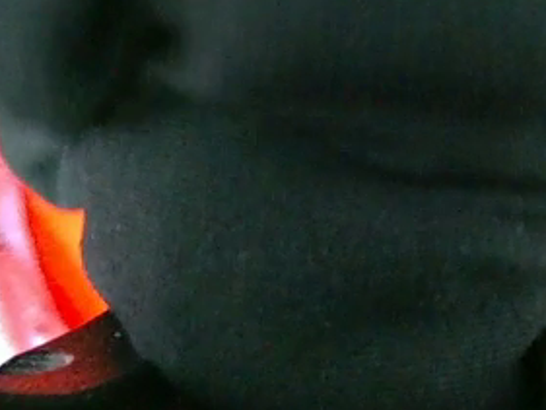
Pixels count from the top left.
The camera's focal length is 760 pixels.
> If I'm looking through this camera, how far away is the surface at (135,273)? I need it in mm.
It's 82 mm away.
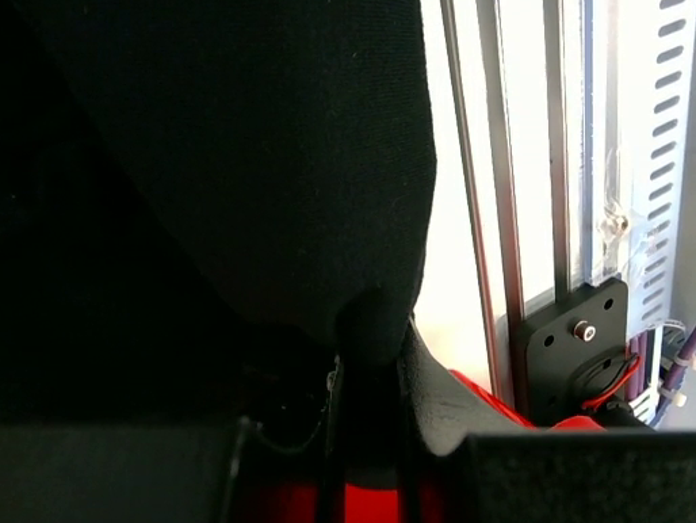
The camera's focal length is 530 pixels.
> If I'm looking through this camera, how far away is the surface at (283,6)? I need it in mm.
It's 88 mm away.
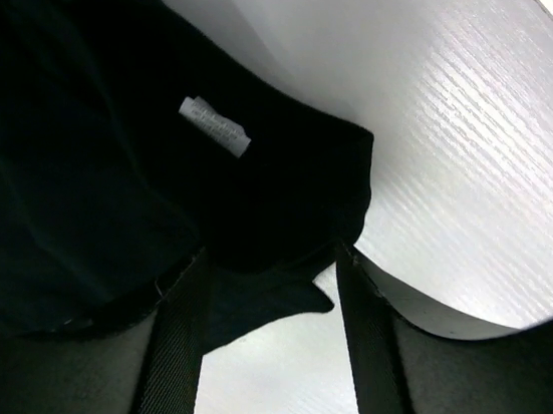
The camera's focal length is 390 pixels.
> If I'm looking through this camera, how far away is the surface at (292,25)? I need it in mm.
It's 143 mm away.
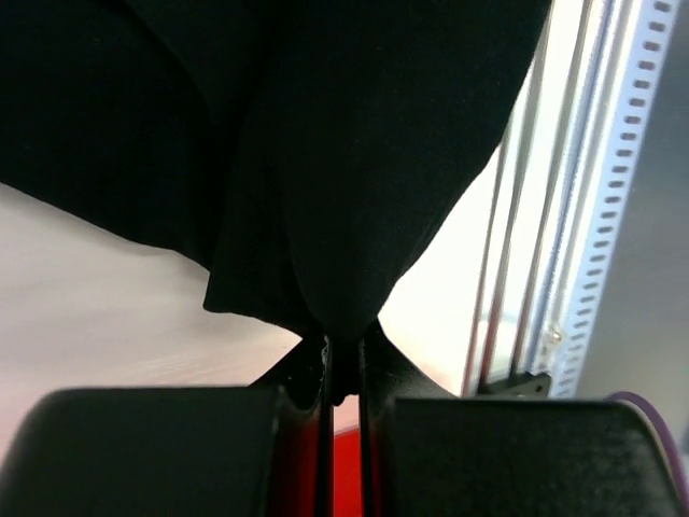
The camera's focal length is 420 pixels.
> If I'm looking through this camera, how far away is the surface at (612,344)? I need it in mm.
It's 364 mm away.
